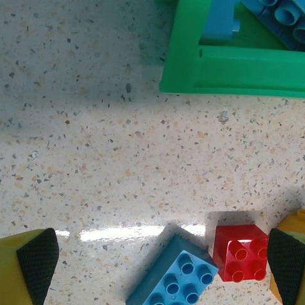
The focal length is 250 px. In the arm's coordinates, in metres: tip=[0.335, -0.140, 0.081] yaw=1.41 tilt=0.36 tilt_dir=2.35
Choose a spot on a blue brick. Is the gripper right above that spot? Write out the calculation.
Blue brick: at (175, 279)
Spot straight below the gripper: (139, 185)
Offset right in the picture: about 0.020 m
Offset up in the picture: about -0.057 m
Picture right, in the arm's axes = (cos(yaw), sin(yaw)) = (cos(1.41), sin(1.41)) = (0.160, 0.987)
Picture up, in the arm's axes = (-sin(yaw), cos(yaw)) = (-0.987, 0.160)
Move = offset right * picture right + offset up * picture up = 0.020 * (0.160, 0.987) + (-0.057) * (-0.987, 0.160) = (0.059, 0.011) m
New position = tip + move = (0.335, -0.140) + (0.059, 0.011) = (0.394, -0.129) m
Length of the move = sqrt(0.059^2 + 0.011^2) = 0.060 m
Lined up (within 0.02 m)? 0.060 >= 0.02, so no
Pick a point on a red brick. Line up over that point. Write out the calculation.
Red brick: at (241, 251)
Spot straight below the gripper: (139, 185)
Offset right in the picture: about 0.065 m
Offset up in the picture: about -0.042 m
Picture right, in the arm's axes = (cos(yaw), sin(yaw)) = (cos(1.41), sin(1.41)) = (0.160, 0.987)
Picture up, in the arm's axes = (-sin(yaw), cos(yaw)) = (-0.987, 0.160)
Move = offset right * picture right + offset up * picture up = 0.065 * (0.160, 0.987) + (-0.042) * (-0.987, 0.160) = (0.052, 0.057) m
New position = tip + move = (0.335, -0.140) + (0.052, 0.057) = (0.387, -0.083) m
Length of the move = sqrt(0.052^2 + 0.057^2) = 0.077 m
Lined up before moving (within 0.02 m)? 0.077 >= 0.02, so no
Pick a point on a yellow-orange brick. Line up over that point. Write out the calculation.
Yellow-orange brick: at (303, 222)
Spot straight below the gripper: (139, 185)
Offset right in the picture: about 0.114 m
Offset up in the picture: about -0.030 m
Picture right, in the arm's axes = (cos(yaw), sin(yaw)) = (cos(1.41), sin(1.41)) = (0.160, 0.987)
Picture up, in the arm's axes = (-sin(yaw), cos(yaw)) = (-0.987, 0.160)
Move = offset right * picture right + offset up * picture up = 0.114 * (0.160, 0.987) + (-0.030) * (-0.987, 0.160) = (0.048, 0.108) m
New position = tip + move = (0.335, -0.140) + (0.048, 0.108) = (0.383, -0.032) m
Length of the move = sqrt(0.048^2 + 0.108^2) = 0.118 m
Lined up before moving (within 0.02 m)? 0.118 >= 0.02, so no
